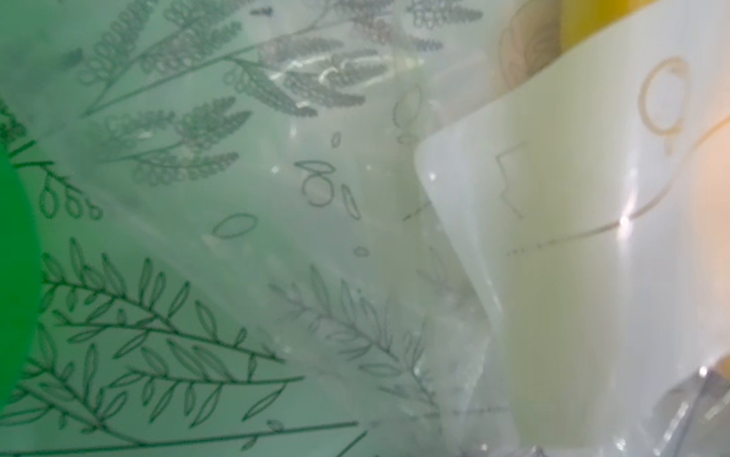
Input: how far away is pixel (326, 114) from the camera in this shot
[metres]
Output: 0.100
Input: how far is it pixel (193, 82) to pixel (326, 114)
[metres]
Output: 0.025
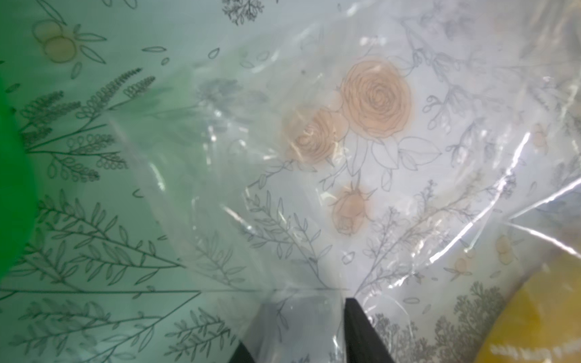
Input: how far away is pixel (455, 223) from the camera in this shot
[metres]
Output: 0.113
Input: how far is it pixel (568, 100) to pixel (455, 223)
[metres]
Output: 0.113
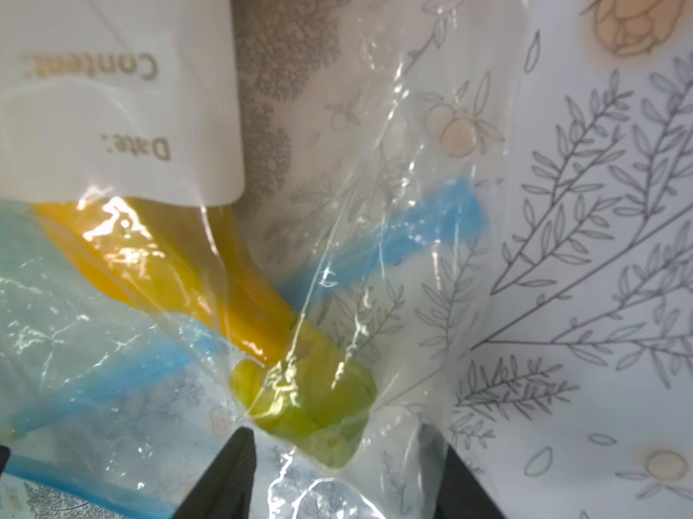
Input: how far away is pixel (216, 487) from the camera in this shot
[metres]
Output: 0.070
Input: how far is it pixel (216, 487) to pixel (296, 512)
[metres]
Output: 0.093
